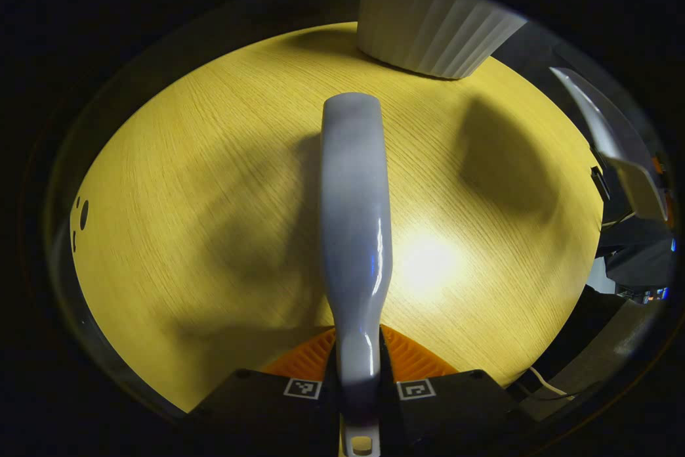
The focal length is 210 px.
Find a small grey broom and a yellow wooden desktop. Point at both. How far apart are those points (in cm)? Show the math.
Small grey broom: pixel (355, 216), depth ≈ 9.5 cm
Yellow wooden desktop: pixel (191, 210), depth ≈ 12.4 cm
Gap across the image ≈ 13.0 cm
Depth gap = 12.4 − 9.5 = 2.9 cm
Distance = √(gap across the image² + depth gap²) = √(13.0² + 2.9²) = 13.3 cm
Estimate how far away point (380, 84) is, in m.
0.158
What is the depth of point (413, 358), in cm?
8.7
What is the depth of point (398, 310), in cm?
13.7
